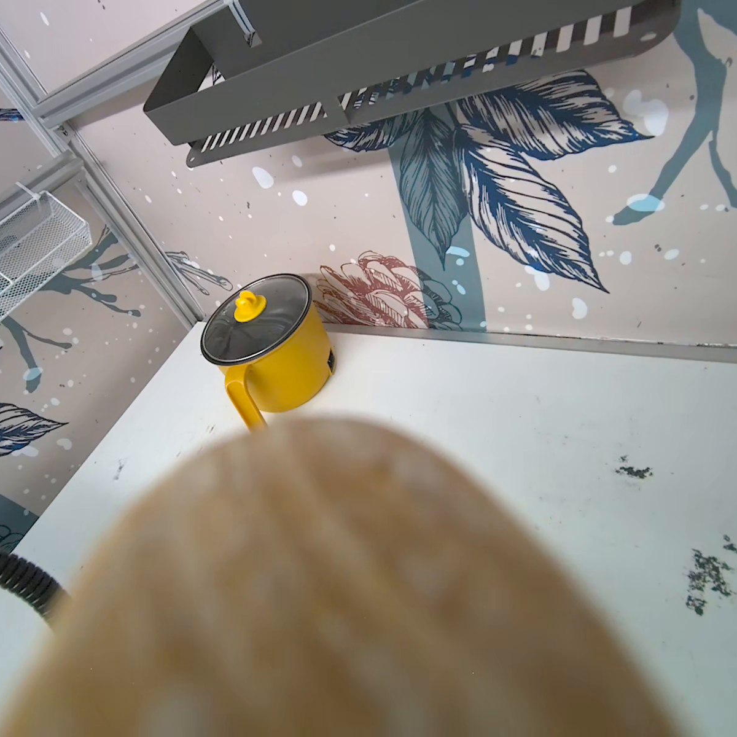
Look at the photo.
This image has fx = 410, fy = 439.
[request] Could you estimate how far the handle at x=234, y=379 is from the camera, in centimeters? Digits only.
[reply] 52.2
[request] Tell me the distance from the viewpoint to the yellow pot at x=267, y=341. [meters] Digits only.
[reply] 0.535
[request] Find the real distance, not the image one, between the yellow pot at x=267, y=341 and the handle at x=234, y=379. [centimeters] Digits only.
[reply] 6.1
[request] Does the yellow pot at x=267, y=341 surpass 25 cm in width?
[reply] No.
